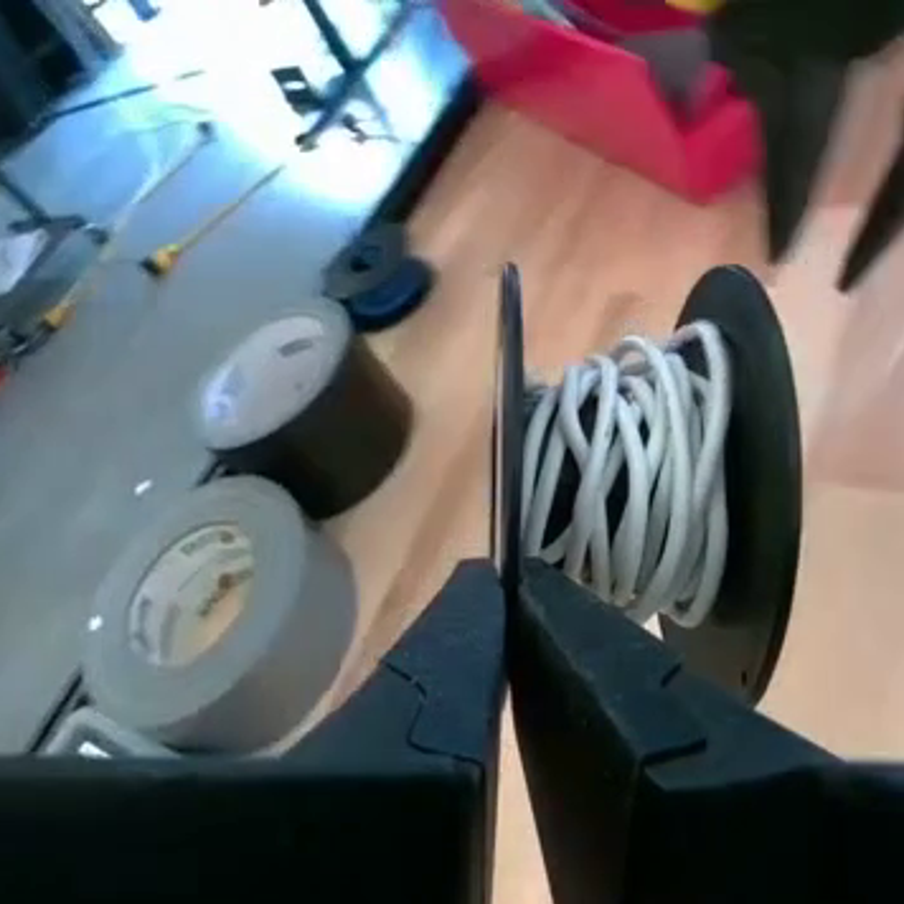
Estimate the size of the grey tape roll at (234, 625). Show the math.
Physical size: about 12.1 cm
Edges: (140, 731), (304, 520)
Size in the image = sqrt((304 - 140)^2 + (731 - 520)^2) = 267 px
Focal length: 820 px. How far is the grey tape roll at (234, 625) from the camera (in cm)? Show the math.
Distance from the camera = focal length * physical size / size in the image = 820 * 12.1 / 267 = 37.2 cm
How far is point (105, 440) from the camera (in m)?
2.37
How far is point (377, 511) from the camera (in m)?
0.45
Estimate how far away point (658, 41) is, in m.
0.47
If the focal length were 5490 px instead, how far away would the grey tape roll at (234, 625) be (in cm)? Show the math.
Distance from the camera = focal length * physical size / size in the image = 5490 * 12.1 / 267 = 248.8 cm
